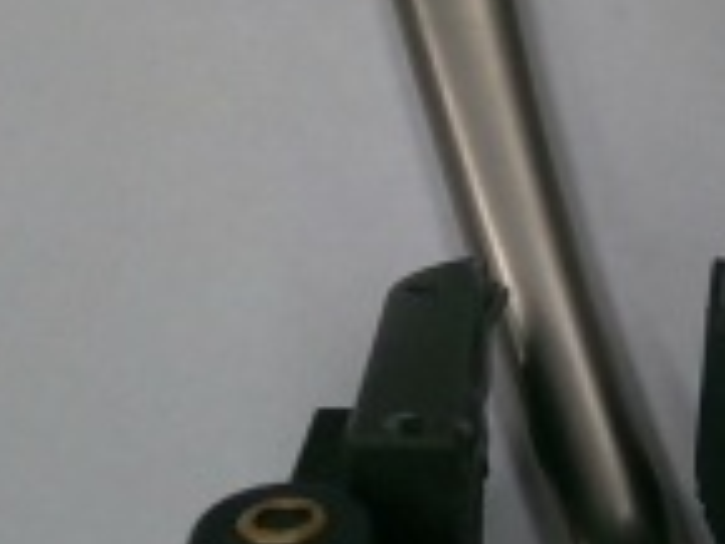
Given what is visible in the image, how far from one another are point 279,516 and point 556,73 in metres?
0.075

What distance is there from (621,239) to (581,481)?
3.6 centimetres

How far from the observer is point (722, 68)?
0.123 meters

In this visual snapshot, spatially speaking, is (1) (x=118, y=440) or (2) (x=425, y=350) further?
(1) (x=118, y=440)

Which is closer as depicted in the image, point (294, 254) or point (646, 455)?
point (646, 455)

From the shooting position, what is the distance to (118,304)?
125 millimetres

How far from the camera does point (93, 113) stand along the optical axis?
5.28 inches

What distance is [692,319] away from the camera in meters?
0.110

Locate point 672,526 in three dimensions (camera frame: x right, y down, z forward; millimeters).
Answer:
(26, 21, 88)

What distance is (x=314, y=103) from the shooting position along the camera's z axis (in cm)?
13.0

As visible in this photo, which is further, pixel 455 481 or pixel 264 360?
pixel 264 360

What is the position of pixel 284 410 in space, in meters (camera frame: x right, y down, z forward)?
(-0.008, 0.015, 0.117)

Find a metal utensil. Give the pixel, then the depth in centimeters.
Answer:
(531, 244), 11.3 centimeters

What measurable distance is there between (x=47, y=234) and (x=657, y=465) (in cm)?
7.4

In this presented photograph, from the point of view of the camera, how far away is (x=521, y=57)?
127mm

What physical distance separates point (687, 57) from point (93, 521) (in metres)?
0.083

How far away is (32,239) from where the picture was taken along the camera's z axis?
0.129 metres

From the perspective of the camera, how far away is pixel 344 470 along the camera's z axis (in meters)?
0.072
